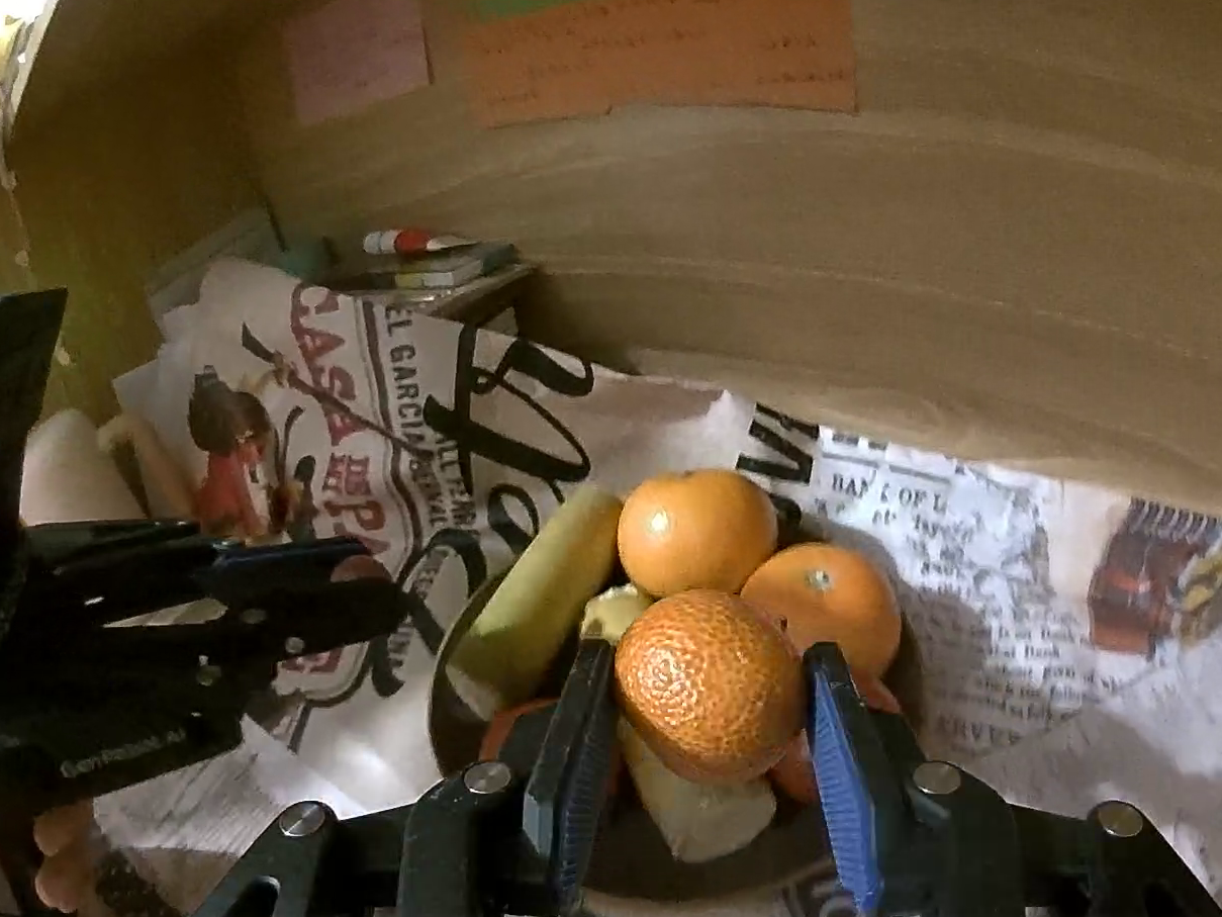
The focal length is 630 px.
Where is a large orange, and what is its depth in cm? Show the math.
Pixel: (702, 526)
Endpoints: (618, 537), (776, 527)
Apparent size = √((776 - 618)² + (537 - 527)²) = 158 px
Actual size ≈ 6.5 cm
Depth = focal length · actual size / apparent size = 630 · 6.5 / 158 = 25.9 cm
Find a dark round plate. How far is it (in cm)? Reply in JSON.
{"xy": [635, 863], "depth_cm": 17.9}
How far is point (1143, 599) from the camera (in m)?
0.262
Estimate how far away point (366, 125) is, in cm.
30.7
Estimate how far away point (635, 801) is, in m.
0.196
